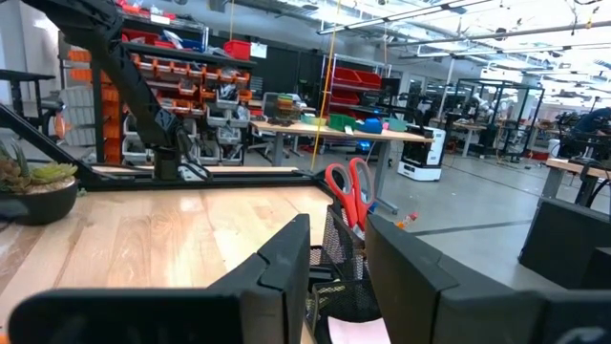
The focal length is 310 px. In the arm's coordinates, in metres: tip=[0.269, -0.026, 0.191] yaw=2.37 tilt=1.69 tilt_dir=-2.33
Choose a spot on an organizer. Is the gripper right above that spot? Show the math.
Organizer: pixel (343, 272)
Spot straight below the gripper: below the image
Offset right in the image ≈ 0.054 m
Offset up in the image ≈ 0.250 m
Image right, in the arm's axes = (cos(yaw), sin(yaw)) = (cos(2.37), sin(2.37)) = (-0.717, 0.697)
Image up, in the arm's axes = (-sin(yaw), cos(yaw)) = (-0.697, -0.717)
Move = offset right × image right + offset up × image up = 0.054 × (-0.717, 0.697) + 0.250 × (-0.697, -0.717) = (-0.213, -0.142) m
Goal = tip + move = (0.269, -0.026) + (-0.213, -0.142) = (0.056, -0.168) m
Distance to move = √((-0.213)² + (-0.142)²) = 0.256 m
Lined up (within 0.02 m)? 0.256 ≥ 0.02, so no
